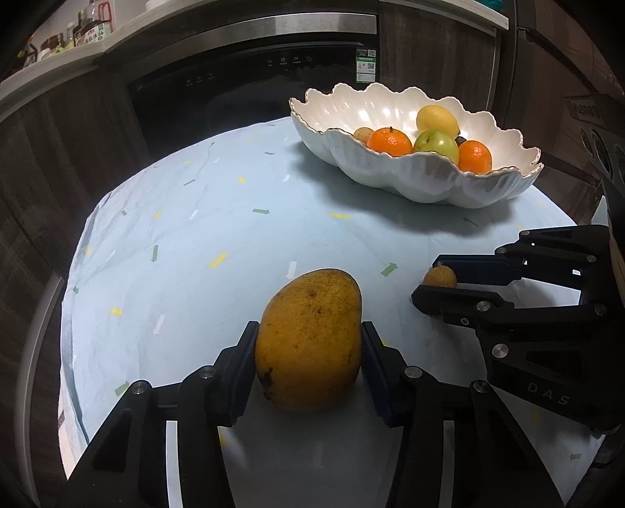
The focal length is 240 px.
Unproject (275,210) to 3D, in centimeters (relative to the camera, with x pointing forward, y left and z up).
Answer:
(19.5, 2.8, 4.6)

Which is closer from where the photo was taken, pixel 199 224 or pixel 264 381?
pixel 264 381

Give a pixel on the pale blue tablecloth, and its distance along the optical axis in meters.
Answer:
(195,242), 0.176 meters

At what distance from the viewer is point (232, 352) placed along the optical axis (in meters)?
0.09

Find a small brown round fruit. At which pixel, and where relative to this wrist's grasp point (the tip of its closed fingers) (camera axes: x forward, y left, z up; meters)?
[440,278], offset (-0.007, -0.076, 0.028)

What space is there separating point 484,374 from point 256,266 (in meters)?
0.16

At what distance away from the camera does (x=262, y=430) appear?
0.09 metres

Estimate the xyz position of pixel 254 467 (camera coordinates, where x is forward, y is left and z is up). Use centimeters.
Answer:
(8.0, 2.5, -9.3)

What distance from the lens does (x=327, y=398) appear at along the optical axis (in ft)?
0.27

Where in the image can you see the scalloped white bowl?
[391,172]

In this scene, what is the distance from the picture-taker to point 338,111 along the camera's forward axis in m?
0.27

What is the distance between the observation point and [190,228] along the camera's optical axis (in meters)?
0.19

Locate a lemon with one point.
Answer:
(436,122)

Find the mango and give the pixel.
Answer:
[309,340]

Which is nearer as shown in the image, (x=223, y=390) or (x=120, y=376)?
(x=223, y=390)

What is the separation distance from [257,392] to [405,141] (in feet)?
0.78

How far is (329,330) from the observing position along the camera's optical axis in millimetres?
94

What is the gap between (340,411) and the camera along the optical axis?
0.10m

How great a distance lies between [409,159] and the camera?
12.6 centimetres

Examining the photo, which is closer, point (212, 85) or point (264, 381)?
point (264, 381)

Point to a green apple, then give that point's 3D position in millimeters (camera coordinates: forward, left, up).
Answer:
[436,145], at (175, -115, 108)

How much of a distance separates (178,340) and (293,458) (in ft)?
0.30

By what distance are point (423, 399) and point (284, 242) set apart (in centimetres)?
13.7
